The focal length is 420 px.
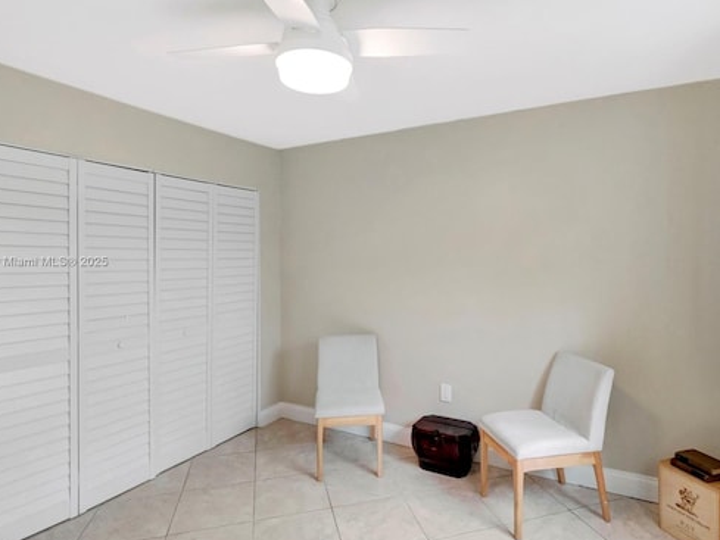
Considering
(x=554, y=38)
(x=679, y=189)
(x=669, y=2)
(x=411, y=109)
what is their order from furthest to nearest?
(x=411, y=109) > (x=679, y=189) > (x=554, y=38) > (x=669, y=2)

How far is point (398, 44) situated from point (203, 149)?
209 cm

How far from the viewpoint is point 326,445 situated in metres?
3.18

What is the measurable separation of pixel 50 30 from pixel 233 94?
2.75 ft

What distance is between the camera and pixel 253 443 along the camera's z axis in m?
3.24

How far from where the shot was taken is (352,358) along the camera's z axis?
311cm

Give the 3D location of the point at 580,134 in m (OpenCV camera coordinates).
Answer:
(1.32, -0.80, 2.40)

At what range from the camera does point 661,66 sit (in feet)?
6.33

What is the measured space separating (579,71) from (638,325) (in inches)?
55.5

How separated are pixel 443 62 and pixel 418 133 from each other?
1.04m

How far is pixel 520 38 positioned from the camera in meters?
1.69

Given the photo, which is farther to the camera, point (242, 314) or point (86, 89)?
point (242, 314)

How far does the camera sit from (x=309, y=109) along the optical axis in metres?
2.65

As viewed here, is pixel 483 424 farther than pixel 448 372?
No

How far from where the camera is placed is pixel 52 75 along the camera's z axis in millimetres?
2210

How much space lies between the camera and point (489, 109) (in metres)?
2.58

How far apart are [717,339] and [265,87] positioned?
2.72 meters

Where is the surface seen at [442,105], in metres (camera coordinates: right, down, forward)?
(0.51, -1.00, 2.52)

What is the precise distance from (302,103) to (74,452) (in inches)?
90.6

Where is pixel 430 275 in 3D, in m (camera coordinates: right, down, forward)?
(0.51, 0.04, 2.98)

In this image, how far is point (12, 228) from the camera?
2158 millimetres

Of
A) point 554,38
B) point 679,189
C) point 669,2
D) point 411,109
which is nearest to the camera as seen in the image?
point 669,2

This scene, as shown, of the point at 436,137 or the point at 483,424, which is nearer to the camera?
the point at 483,424
